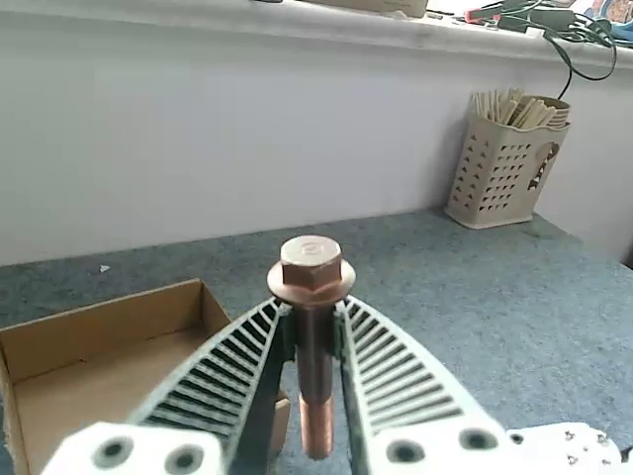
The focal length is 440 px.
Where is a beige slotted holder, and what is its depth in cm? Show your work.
Position in the image: (506, 162)
Edges: (490, 227), (518, 129)
Size in the image = sqrt((518 - 490)^2 + (227 - 129)^2) = 102 px
True size ≈ 15.4 cm
Distance = focal length * true size / size in the image = 440 * 15.4 / 102 = 66.4 cm
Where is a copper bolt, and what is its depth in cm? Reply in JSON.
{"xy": [311, 277], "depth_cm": 11.8}
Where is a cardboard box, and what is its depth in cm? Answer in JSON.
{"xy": [80, 366], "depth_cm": 35.5}
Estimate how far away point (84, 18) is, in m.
0.380
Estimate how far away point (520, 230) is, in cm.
69.5
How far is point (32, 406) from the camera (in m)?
0.319
